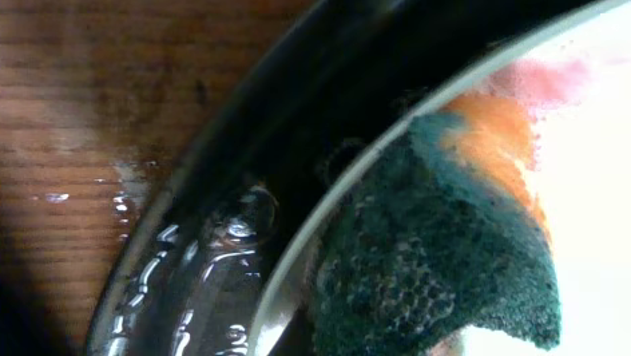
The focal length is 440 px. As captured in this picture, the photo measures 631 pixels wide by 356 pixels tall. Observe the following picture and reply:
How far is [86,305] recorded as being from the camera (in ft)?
0.35

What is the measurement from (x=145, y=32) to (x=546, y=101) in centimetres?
7.3

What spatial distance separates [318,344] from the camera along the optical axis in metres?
0.07

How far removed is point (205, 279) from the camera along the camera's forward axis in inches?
3.70

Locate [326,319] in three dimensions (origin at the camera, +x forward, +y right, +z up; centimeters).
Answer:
(7.5, 0.2, -2.4)

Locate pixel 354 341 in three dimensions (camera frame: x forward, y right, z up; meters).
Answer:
(0.071, 0.007, -0.027)

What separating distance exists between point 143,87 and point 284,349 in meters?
0.05

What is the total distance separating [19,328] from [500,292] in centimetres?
10.8

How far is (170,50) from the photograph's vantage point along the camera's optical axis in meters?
0.07

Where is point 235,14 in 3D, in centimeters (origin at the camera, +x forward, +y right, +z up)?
(7.3, -1.3, 2.7)

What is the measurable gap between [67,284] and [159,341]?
0.03m

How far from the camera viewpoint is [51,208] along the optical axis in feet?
0.30

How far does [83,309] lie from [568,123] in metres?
0.12

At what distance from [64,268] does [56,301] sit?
1.1cm

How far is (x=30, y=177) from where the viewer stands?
88 millimetres

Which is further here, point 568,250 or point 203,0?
point 568,250

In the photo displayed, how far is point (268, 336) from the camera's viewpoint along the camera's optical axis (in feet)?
0.32

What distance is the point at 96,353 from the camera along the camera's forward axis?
105 millimetres

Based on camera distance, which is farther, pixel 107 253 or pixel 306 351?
pixel 107 253

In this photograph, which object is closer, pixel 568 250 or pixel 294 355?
pixel 294 355

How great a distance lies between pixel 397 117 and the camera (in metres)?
0.08
